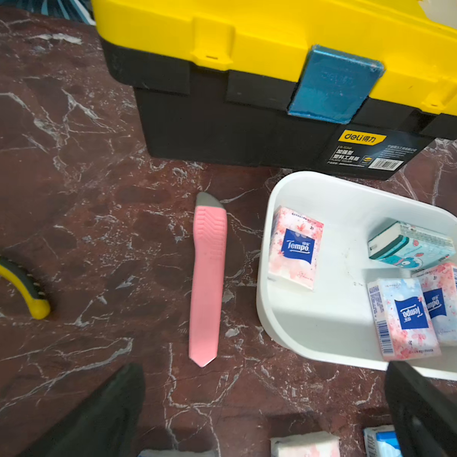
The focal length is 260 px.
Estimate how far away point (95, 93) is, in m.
0.312
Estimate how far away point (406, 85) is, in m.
0.222
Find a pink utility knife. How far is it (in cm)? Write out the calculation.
Location: (208, 277)
Opposite edges: (193, 279), (223, 280)
Apparent span = sqrt((223 - 193)^2 + (280 - 279)^2) = 30 px
True span: about 2.9 cm
Depth = focal length * true span / apparent span = 260 * 2.9 / 30 = 25.1 cm
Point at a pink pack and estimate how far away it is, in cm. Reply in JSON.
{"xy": [296, 247], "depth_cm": 25.9}
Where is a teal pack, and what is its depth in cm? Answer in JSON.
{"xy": [409, 247], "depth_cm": 27.8}
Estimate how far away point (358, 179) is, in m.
0.370
